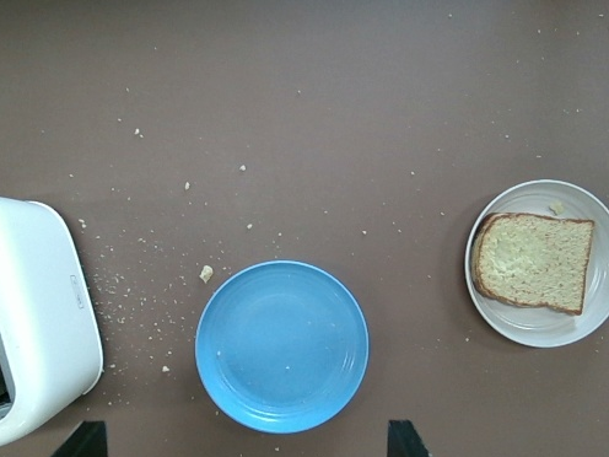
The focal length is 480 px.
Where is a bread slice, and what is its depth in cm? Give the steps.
Location: (529, 258)
Opposite edges: (472, 253), (587, 268)
Size in pixels = √((587 − 472)² + (268 − 253)²) = 116 px
Actual size ≈ 13.9 cm
Depth = focal length × actual size ÷ size in pixels = 480 × 13.9 ÷ 116 = 57.5 cm
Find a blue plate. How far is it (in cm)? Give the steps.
Location: (281, 338)
Opposite edges: (281, 261), (281, 433)
Size in pixels = 433 − 261 = 172 px
Actual size ≈ 19.7 cm
Depth = focal length × actual size ÷ size in pixels = 480 × 19.7 ÷ 172 = 55.0 cm
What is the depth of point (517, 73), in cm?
57.7
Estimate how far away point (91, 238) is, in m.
0.555
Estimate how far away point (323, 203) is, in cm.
56.8
